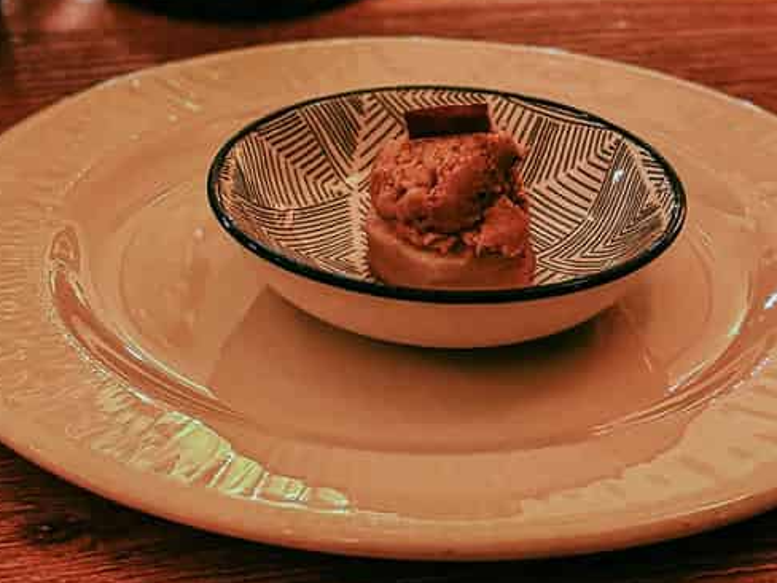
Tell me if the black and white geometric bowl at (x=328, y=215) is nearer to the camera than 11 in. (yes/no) No
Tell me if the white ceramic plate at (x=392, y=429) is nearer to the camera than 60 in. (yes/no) Yes
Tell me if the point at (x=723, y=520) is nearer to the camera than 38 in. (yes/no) Yes
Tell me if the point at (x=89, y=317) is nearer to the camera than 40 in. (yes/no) Yes
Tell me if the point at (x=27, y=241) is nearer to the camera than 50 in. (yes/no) Yes
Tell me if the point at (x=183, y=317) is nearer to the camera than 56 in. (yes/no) Yes
